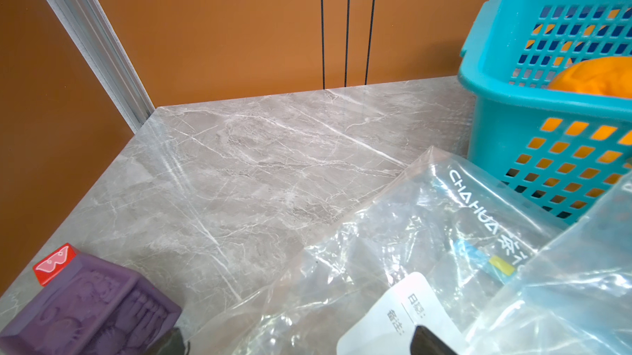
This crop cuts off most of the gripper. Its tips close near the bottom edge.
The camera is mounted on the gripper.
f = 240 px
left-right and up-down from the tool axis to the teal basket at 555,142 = right: 15.2cm, up: 5.7cm
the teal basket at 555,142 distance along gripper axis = 7.8cm
